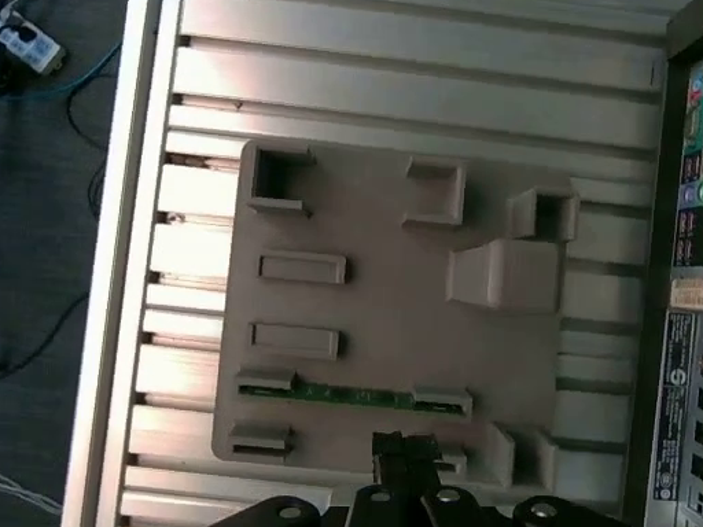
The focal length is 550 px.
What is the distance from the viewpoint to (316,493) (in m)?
0.360

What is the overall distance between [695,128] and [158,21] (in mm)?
356

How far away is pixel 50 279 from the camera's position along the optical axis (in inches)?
47.36

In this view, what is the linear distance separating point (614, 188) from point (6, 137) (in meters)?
1.281

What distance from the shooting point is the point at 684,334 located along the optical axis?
33.9cm

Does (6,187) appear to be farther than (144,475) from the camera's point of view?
Yes

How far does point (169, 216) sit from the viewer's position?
0.370 metres

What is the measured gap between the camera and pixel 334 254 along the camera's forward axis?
0.352 meters

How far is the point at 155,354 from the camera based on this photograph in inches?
14.22

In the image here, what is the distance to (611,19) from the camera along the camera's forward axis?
1.179 feet

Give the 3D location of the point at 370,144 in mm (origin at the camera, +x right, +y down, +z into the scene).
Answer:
(12, -79, 359)

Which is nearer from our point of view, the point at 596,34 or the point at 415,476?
the point at 415,476

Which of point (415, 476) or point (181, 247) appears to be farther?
point (181, 247)

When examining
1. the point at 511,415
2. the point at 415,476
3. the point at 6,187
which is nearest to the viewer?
the point at 415,476

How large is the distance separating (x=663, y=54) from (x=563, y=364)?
221 mm

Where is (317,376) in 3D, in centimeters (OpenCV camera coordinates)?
(-2.1, 7.3, 35.2)

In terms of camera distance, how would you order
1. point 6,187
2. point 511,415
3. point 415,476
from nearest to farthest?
point 415,476 → point 511,415 → point 6,187

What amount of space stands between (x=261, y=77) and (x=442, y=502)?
316 millimetres

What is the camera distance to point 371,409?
0.350 meters

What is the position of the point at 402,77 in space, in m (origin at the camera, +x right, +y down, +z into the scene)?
(0.035, -0.125, 0.361)

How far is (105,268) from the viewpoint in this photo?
0.361 m

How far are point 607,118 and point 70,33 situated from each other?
1.245 m

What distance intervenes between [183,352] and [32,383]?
104.4 cm
